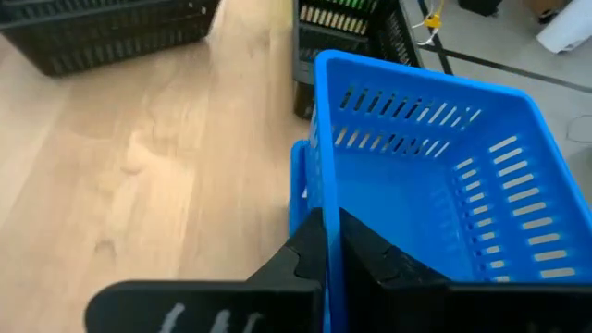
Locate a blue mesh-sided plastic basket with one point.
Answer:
(435, 176)

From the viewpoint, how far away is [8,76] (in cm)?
20.5

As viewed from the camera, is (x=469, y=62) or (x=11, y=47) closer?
(x=11, y=47)

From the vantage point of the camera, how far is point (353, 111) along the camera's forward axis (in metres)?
0.148

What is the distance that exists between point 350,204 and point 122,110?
0.576 ft

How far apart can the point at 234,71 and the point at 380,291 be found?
0.247 meters

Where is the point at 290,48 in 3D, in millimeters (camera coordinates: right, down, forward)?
(-7, -123, 304)

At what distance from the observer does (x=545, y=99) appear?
2.090 meters

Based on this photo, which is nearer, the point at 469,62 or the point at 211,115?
the point at 211,115

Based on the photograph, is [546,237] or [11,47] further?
[11,47]

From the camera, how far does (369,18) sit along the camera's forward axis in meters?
0.315

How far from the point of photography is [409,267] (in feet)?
0.208

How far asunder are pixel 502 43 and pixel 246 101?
112.90 inches

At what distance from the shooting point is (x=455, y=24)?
90.53 inches

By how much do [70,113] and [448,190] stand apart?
0.252m

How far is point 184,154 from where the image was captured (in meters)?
0.212

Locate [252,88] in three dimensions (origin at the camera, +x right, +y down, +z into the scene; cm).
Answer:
(-3.9, -7.1, 26.2)

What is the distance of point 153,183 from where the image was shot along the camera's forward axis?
19.5 cm
